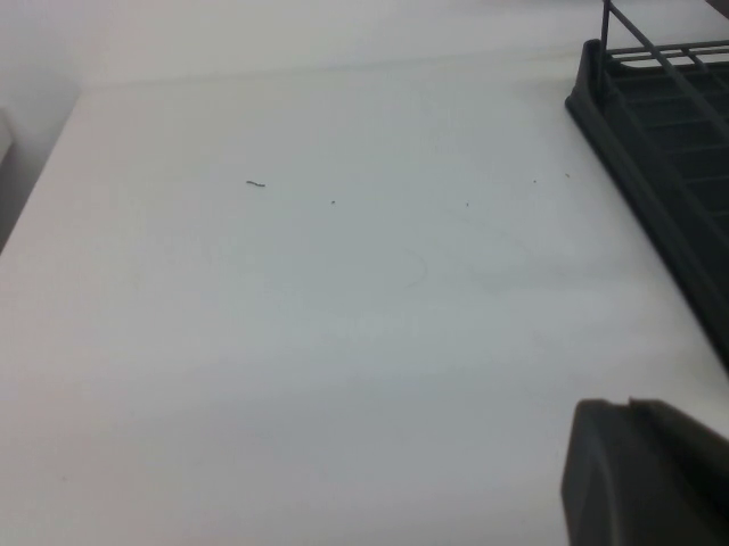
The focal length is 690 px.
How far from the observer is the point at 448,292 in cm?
36.2

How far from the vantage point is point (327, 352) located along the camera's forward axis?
0.332 m

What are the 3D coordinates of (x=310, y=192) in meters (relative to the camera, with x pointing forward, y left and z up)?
(0.435, 0.032, 0.060)

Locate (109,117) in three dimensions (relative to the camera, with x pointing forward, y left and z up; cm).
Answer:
(51.6, 18.6, 12.7)

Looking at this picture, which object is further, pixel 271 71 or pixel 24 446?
pixel 271 71

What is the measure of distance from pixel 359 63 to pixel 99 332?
317mm

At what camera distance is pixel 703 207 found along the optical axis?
362 millimetres

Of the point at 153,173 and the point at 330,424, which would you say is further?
the point at 153,173

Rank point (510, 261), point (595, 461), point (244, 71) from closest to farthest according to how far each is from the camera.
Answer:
1. point (595, 461)
2. point (510, 261)
3. point (244, 71)

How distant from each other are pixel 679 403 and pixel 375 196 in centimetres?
21.1

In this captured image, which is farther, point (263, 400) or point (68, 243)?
point (68, 243)

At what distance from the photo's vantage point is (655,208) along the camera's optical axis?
0.386 m

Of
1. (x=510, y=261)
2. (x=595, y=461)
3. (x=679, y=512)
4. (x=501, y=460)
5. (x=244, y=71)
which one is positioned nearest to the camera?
(x=679, y=512)

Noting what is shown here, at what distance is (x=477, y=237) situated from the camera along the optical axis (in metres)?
0.396

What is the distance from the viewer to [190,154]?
476mm

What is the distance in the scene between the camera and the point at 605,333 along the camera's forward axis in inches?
13.20

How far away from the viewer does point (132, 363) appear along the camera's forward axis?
0.332m

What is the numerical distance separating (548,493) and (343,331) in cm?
12.3

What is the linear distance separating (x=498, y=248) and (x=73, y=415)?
0.233 m

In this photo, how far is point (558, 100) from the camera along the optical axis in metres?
0.509

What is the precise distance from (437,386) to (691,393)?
0.363 feet

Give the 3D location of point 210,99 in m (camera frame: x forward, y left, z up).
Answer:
(0.530, 0.115, 0.145)

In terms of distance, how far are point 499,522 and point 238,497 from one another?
0.102 m
